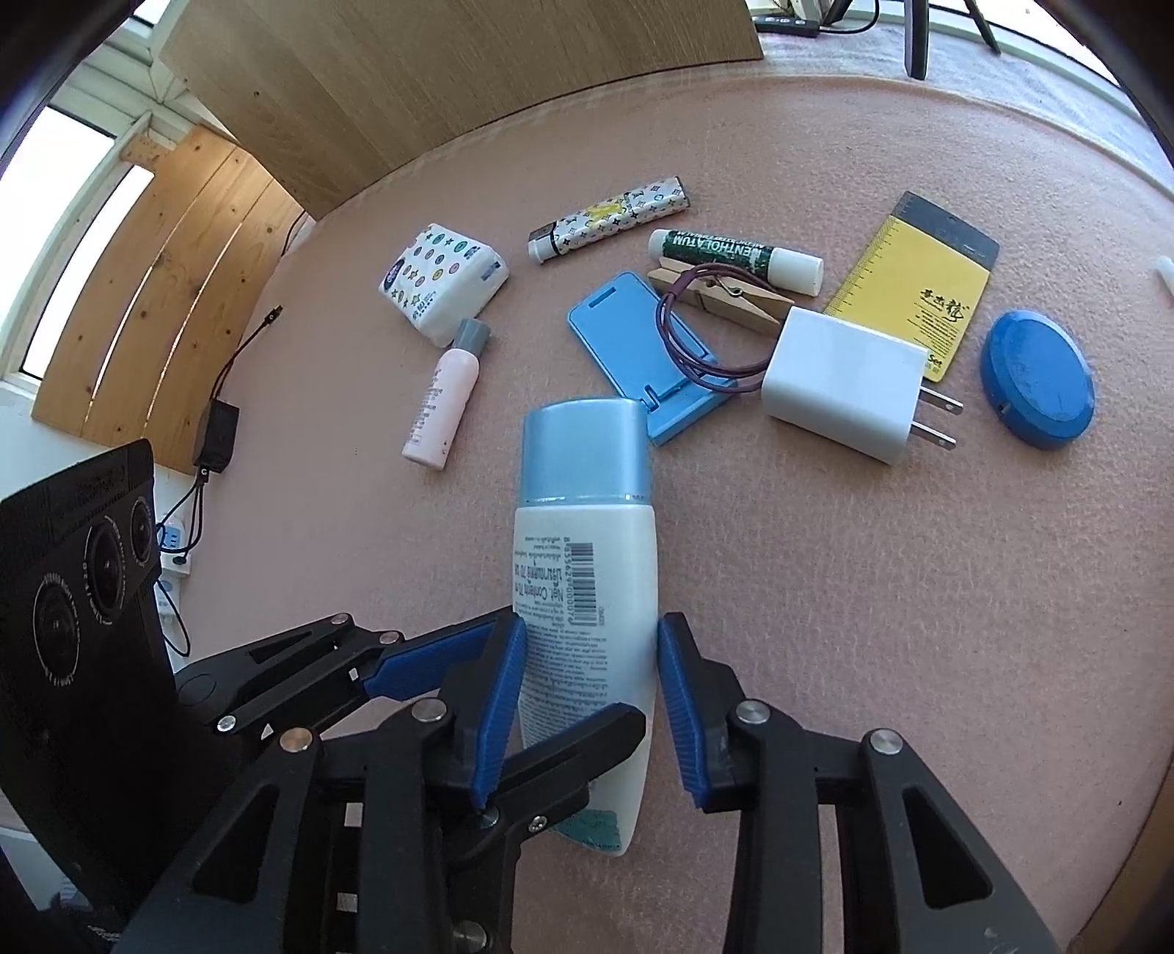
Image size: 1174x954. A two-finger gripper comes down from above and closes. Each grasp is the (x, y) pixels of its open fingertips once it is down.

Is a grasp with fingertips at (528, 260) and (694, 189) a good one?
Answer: Yes

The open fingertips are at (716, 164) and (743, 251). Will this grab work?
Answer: No

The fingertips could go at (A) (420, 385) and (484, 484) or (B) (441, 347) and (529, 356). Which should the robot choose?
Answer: A

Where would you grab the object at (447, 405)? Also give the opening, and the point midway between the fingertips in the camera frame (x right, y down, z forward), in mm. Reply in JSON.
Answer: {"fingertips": [[416, 408], [506, 396]], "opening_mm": 57, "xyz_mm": [-60, -49, 196]}

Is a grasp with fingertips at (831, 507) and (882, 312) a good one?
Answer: Yes

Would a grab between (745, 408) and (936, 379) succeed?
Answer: Yes

